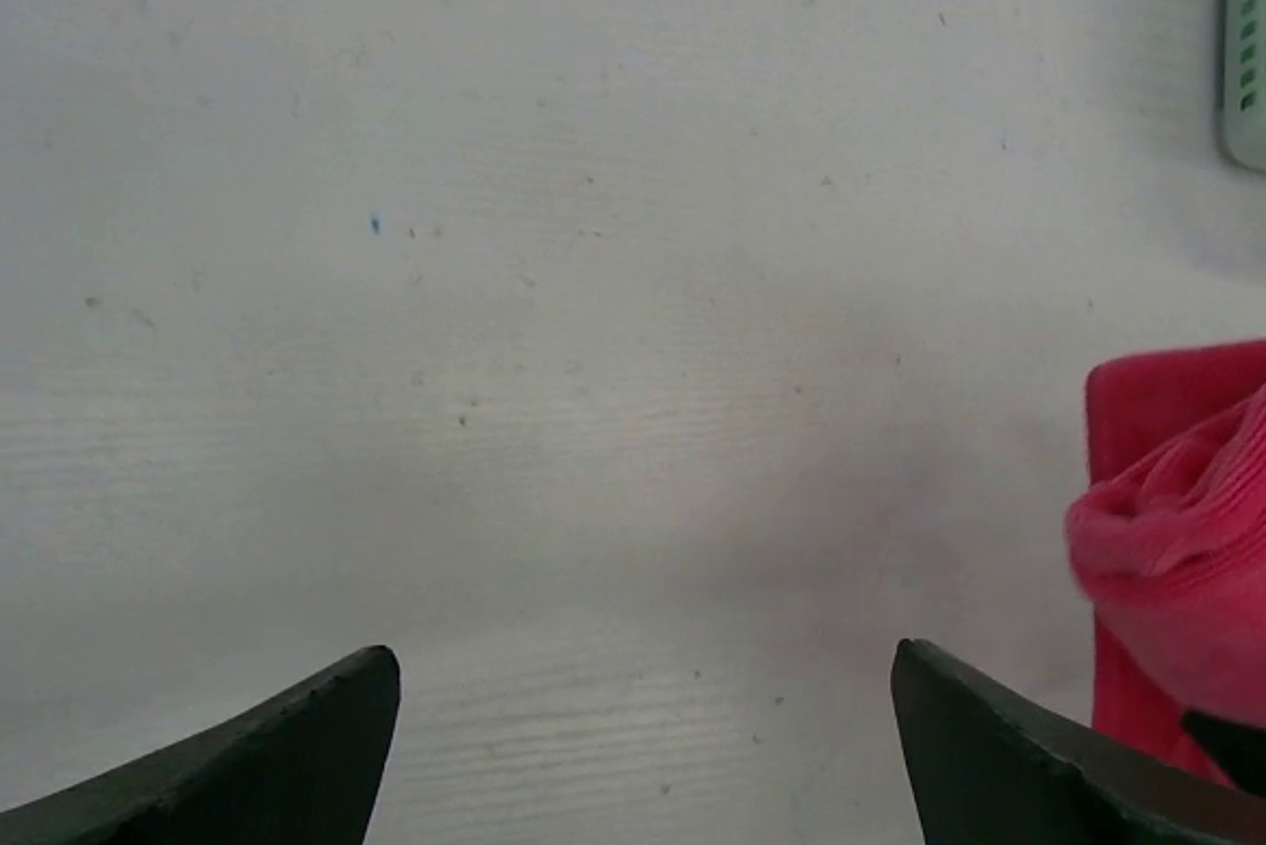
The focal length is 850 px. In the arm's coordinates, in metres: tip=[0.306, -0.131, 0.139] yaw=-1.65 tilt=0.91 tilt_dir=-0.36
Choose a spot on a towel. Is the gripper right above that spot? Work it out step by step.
Towel: pixel (1223, 526)
Going straight down, the gripper lands at: (525, 596)
Gap right in the image ≈ 0.122 m
Gap up in the image ≈ 0.023 m
Image right, in the arm's axes = (cos(yaw), sin(yaw)) = (cos(-1.65), sin(-1.65)) = (-0.079, -0.997)
Image up, in the arm's axes = (-sin(yaw), cos(yaw)) = (0.997, -0.079)
Move = gap right * image right + gap up * image up = 0.122 * (-0.079, -0.997) + 0.023 * (0.997, -0.079) = (0.013, -0.123) m
Goal = tip + move = (0.306, -0.131) + (0.013, -0.123) = (0.319, -0.254) m
Length of the move = sqrt(0.013^2 + (-0.123)^2) = 0.124 m
Lined up (within 0.02 m)? 0.124 >= 0.02, so no
